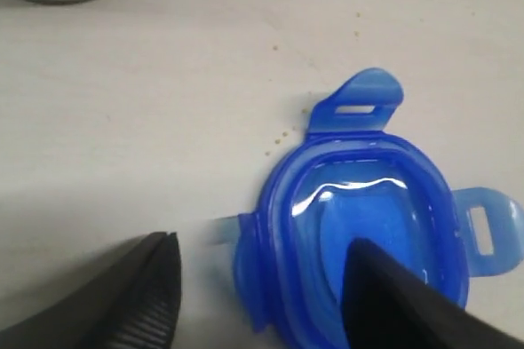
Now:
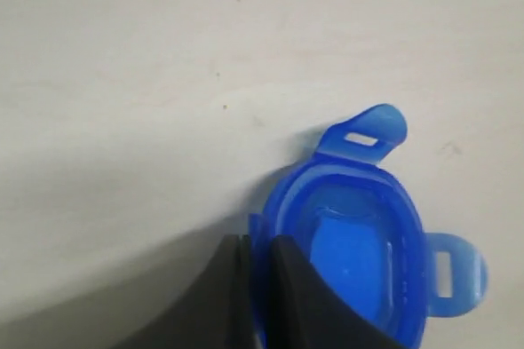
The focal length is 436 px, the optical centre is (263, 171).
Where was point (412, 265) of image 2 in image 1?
moved
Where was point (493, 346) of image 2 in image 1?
out of view
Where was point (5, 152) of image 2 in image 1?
out of view
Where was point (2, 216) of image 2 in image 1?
out of view
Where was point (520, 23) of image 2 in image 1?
out of view
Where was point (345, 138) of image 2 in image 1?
moved
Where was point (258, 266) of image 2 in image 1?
on the gripper
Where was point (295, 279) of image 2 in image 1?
on the gripper
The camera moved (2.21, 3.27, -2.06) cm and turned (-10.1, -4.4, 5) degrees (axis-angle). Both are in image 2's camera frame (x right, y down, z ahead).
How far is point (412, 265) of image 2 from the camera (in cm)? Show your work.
Match in image 1: it moved, so can't triangulate
Depth ≈ 16.2 cm
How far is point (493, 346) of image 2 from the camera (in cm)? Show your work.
Match in image 1: out of view, so can't triangulate
Depth ≈ 19.6 cm
